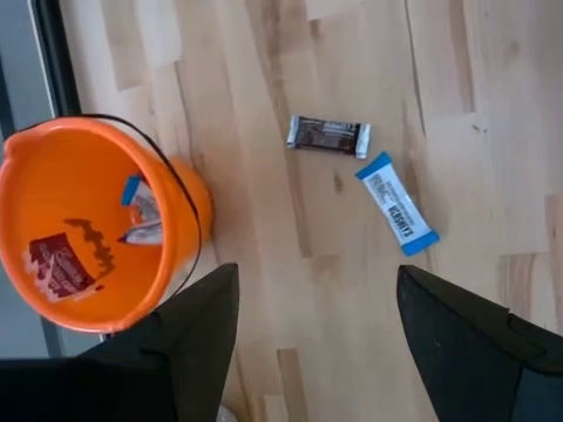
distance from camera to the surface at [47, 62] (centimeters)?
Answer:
Roughly 41.8 centimeters from the viewpoint.
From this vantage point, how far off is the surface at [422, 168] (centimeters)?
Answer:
Approximately 34.2 centimeters.
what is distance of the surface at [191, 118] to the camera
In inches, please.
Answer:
The depth is 15.7 inches.
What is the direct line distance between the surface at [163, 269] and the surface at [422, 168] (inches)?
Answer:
The distance is about 9.3 inches.
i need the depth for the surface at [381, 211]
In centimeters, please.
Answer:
I'd say 35.6 centimeters.
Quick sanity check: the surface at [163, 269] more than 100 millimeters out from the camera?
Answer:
yes
